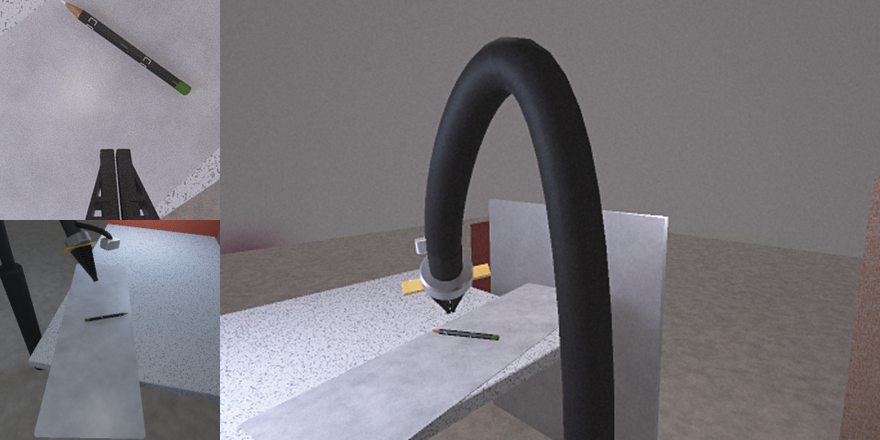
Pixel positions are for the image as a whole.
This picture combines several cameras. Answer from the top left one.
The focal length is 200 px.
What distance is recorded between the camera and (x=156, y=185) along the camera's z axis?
204 millimetres

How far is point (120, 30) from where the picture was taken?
0.19 m

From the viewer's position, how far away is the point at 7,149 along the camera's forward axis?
17.5 centimetres

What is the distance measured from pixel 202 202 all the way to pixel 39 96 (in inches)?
39.28

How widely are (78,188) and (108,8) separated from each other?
17.2 cm

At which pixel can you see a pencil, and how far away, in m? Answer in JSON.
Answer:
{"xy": [128, 49], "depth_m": 0.184}

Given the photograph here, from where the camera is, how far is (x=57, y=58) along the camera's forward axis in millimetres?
181

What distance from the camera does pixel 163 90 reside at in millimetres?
202

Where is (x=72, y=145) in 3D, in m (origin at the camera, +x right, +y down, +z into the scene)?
(-0.035, 0.033, 0.186)

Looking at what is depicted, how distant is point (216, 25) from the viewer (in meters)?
0.21

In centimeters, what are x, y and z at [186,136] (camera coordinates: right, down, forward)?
(7.7, 2.7, 20.9)

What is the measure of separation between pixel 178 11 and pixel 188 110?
99mm

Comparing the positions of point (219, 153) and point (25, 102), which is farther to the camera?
point (219, 153)

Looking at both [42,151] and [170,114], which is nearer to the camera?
[42,151]

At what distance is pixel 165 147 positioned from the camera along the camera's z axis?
20.5 cm

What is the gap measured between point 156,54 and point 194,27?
4.9 cm

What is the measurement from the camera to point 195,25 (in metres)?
0.21
